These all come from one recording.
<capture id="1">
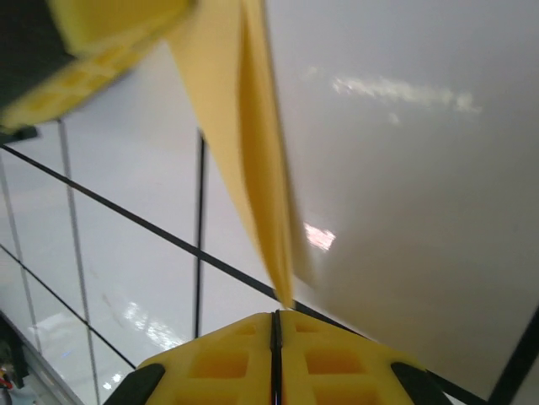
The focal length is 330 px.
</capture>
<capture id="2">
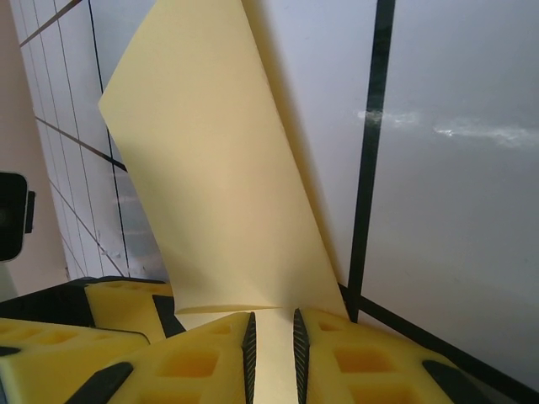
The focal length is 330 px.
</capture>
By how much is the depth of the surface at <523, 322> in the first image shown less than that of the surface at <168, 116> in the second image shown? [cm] 4.8 cm
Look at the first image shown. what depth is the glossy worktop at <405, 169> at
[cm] 7.7 cm
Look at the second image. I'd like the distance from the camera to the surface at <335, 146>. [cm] 7.7 cm
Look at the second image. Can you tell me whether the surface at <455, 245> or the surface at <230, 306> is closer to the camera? The surface at <455, 245>
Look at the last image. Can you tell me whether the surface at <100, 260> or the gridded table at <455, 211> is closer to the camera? The gridded table at <455, 211>
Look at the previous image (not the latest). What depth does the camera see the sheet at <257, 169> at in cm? 9.9 cm
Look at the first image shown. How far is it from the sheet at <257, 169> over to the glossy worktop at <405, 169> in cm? 4.1 cm
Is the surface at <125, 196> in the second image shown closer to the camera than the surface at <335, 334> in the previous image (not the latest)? No
